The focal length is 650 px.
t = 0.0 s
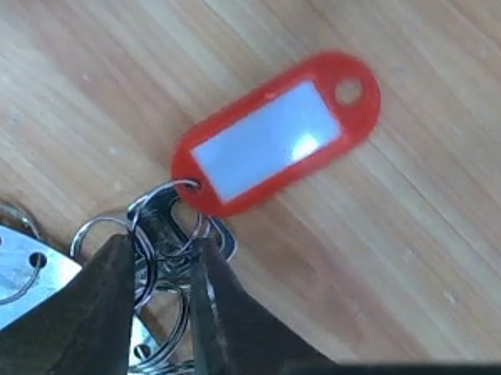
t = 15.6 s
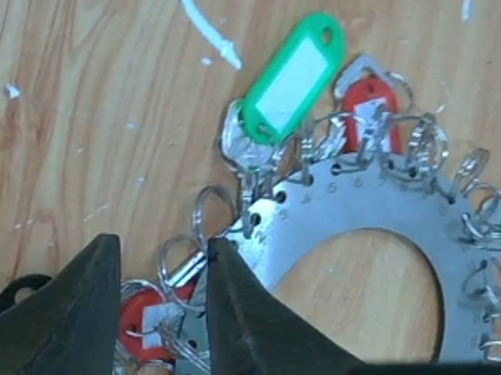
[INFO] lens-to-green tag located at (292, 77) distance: 210 mm
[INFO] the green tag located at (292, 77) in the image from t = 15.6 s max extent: 50 mm
